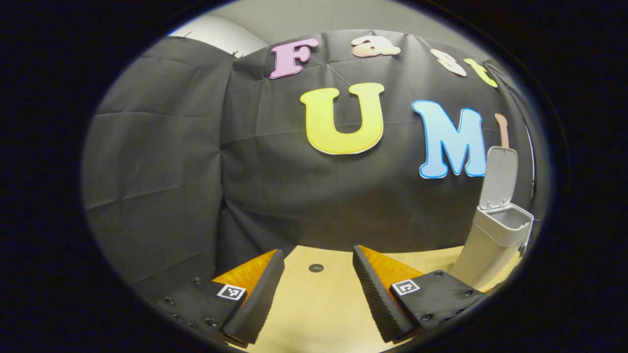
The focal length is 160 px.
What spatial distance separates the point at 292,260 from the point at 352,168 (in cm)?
49.5

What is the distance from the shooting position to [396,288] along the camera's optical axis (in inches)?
2.41

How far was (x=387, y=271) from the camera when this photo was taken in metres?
0.09

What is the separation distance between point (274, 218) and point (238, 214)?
23.8cm

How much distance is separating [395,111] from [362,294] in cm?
74.4

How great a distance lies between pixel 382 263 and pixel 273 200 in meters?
0.63

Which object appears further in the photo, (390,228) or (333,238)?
(333,238)

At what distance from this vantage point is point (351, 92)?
545 mm

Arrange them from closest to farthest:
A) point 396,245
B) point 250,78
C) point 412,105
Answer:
point 412,105, point 396,245, point 250,78

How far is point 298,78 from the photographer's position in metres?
0.63

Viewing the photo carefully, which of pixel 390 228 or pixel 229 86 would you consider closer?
pixel 390 228

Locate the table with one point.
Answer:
(314,304)

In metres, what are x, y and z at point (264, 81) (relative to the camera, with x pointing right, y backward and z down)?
(-0.278, -0.684, -0.642)

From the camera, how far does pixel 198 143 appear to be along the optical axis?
64.2 cm

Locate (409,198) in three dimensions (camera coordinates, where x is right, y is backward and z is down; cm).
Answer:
(35.5, -49.9, 7.4)

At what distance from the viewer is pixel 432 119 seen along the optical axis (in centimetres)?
41.6

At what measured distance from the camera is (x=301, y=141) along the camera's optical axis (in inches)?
24.82

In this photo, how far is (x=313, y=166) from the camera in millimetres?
615
